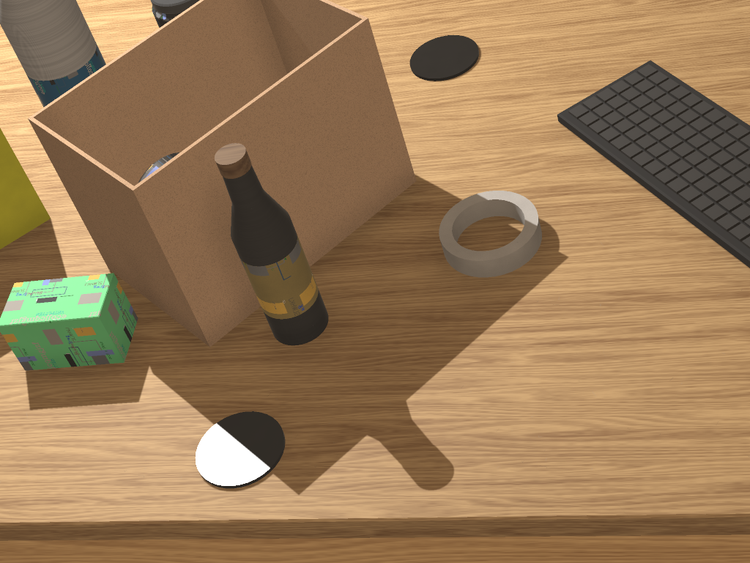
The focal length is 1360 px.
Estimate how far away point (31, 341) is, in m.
1.408
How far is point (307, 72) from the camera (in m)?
1.333
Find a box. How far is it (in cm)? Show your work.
Position in the image: (68, 322)
Edge pixels: (65, 277), (72, 366)
Span in pixels = √((72 − 65)² + (366 − 277)²) = 89 px
Real span ≈ 9.3 cm
Depth = focal length × real span / span in pixels = 1360 × 9.3 / 89 = 142.1 cm
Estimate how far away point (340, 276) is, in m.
1.429
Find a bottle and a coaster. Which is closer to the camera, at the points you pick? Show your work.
Bottle: at (271, 253), depth ≈ 128.5 cm
Coaster: at (444, 58), depth ≈ 164.9 cm
Compare the depths: 128.5 < 164.9
Closer: bottle
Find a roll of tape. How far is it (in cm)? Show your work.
Position in the image: (497, 256)
Edge pixels: (441, 246), (539, 221)
Span in pixels = √((539 − 441)² + (246 − 221)²) = 101 px
Real span ≈ 10.3 cm
Depth = focal length × real span / span in pixels = 1360 × 10.3 / 101 = 138.7 cm
